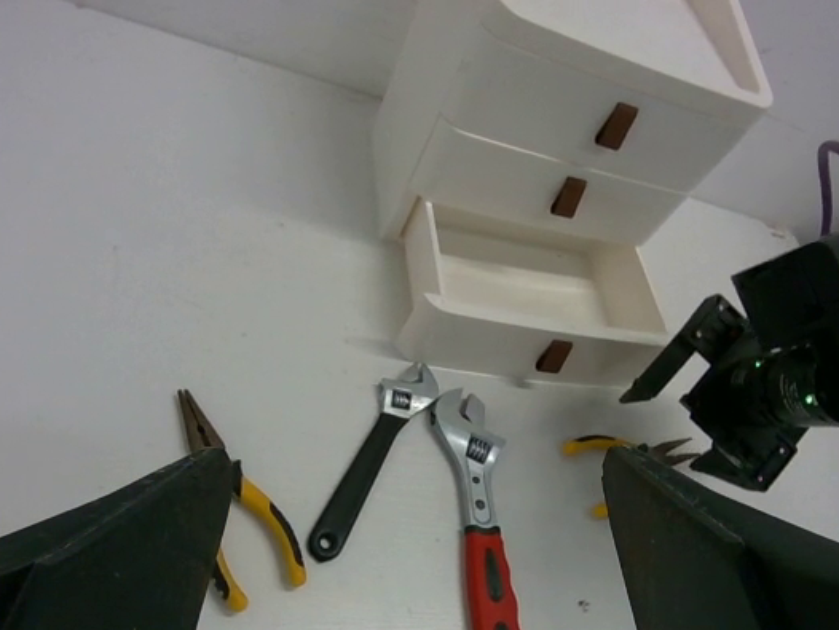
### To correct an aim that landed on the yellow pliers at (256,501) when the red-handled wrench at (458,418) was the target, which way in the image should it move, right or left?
Right.

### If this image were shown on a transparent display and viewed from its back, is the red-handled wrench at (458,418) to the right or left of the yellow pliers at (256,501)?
Left.

